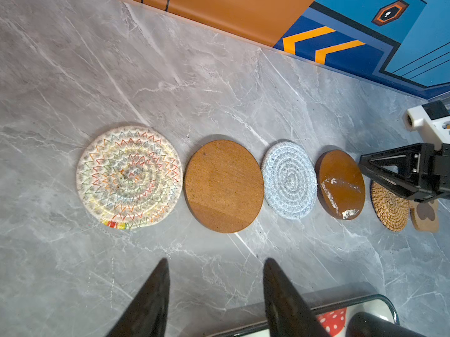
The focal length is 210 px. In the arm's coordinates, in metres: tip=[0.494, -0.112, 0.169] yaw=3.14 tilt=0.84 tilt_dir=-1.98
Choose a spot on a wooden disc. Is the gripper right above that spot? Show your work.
Wooden disc: at (224, 187)
Going straight down, the gripper lands at: (158, 242)
Offset right in the image: about 0.073 m
Offset up in the image: about 0.058 m
Image right, in the arm's axes = (cos(yaw), sin(yaw)) = (cos(3.14), sin(3.14)) = (-1.000, 0.002)
Image up, in the arm's axes = (-sin(yaw), cos(yaw)) = (-0.002, -1.000)
Move = offset right * image right + offset up * image up = 0.073 * (-1.000, 0.002) + 0.058 * (-0.002, -1.000) = (-0.073, -0.058) m
New position = tip + move = (0.494, -0.112) + (-0.073, -0.058) = (0.421, -0.170) m
Distance to move = sqrt((-0.073)^2 + (-0.058)^2) = 0.093 m
Lined up (within 0.02 m)? 0.093 >= 0.02, so no
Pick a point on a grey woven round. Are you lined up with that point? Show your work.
Grey woven round: at (288, 168)
Going straight down, the gripper lands at: (158, 242)
Offset right in the image: about 0.182 m
Offset up in the image: about 0.089 m
Image right, in the arm's axes = (cos(yaw), sin(yaw)) = (cos(3.14), sin(3.14)) = (-1.000, 0.002)
Image up, in the arm's axes = (-sin(yaw), cos(yaw)) = (-0.002, -1.000)
Move = offset right * image right + offset up * image up = 0.182 * (-1.000, 0.002) + 0.089 * (-0.002, -1.000) = (-0.182, -0.089) m
New position = tip + move = (0.494, -0.112) + (-0.182, -0.089) = (0.312, -0.201) m
Distance to move = sqrt((-0.182)^2 + (-0.089)^2) = 0.203 m
Lined up (within 0.02 m)? 0.203 >= 0.02, so no
